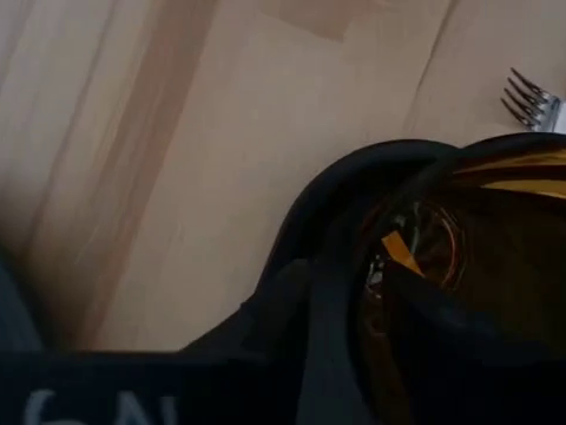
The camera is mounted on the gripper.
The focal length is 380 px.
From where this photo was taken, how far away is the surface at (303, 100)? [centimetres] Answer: Roughly 20 cm from the viewpoint.
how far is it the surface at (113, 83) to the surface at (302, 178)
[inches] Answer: The distance is about 4 in.
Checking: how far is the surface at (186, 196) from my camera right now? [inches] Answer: The camera is 8 in from the surface at (186, 196).
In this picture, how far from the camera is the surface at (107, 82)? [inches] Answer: Roughly 8 in.
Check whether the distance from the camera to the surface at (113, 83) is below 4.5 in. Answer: No
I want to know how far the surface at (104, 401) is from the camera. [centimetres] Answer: It's 4 cm away.
